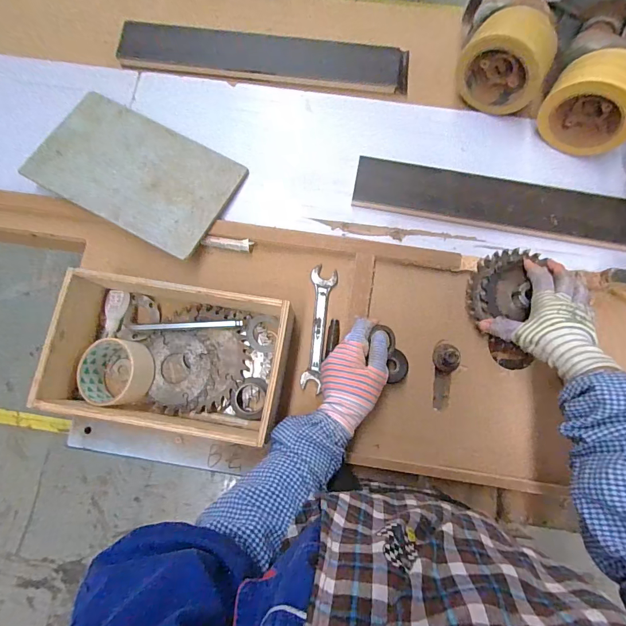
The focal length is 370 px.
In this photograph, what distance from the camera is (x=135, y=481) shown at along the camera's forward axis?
125.7cm

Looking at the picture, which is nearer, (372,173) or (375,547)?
(375,547)

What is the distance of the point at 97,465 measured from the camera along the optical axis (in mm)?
1226

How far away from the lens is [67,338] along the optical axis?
0.464 m

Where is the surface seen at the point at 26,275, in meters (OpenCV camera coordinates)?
(-1.012, -0.133, 1.305)

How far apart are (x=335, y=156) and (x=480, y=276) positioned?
277mm

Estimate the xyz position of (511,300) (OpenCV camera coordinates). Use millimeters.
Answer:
(266, -16, 494)

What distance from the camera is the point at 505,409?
1.633 ft

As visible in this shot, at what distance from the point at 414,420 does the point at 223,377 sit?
0.262 metres

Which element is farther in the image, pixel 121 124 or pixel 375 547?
pixel 121 124

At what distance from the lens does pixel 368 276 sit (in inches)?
20.35

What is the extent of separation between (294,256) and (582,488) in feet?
1.378

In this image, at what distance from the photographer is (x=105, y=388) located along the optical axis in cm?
50.1

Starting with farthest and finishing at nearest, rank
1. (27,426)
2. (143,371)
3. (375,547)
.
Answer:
(27,426) → (143,371) → (375,547)

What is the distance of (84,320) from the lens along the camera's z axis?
1.603ft

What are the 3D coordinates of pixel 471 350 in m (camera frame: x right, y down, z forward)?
(0.220, 0.052, 0.513)

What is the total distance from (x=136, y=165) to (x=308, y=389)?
0.407 meters

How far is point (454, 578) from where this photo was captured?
0.219 meters

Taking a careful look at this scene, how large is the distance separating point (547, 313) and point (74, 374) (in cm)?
59.1

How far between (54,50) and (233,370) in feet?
3.642

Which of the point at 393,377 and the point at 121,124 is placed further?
the point at 121,124

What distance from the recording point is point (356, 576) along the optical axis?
0.224 meters

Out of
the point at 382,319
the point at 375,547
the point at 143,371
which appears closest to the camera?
the point at 375,547
